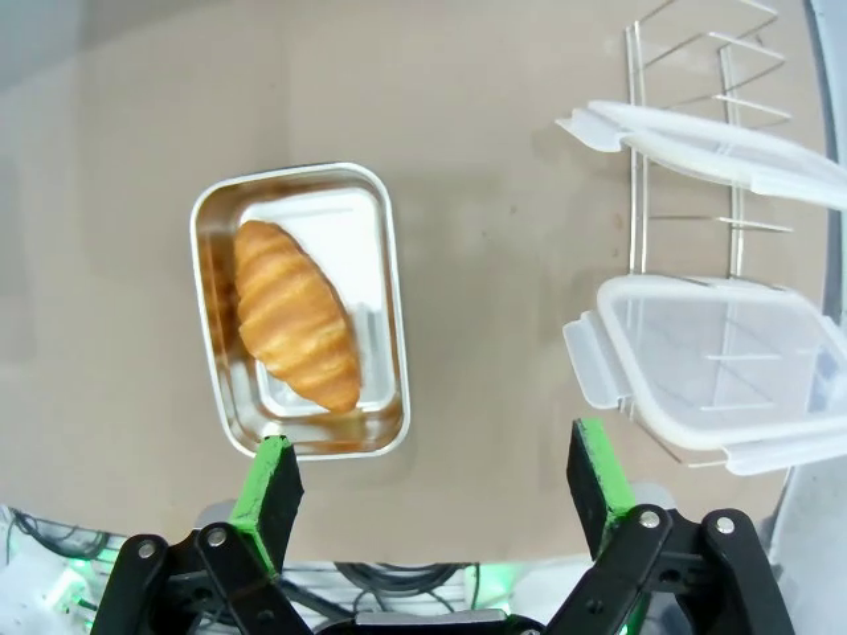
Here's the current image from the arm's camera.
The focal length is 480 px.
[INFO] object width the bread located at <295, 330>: 68 mm
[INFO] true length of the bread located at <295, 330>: 142 mm
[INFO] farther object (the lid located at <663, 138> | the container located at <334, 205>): the container
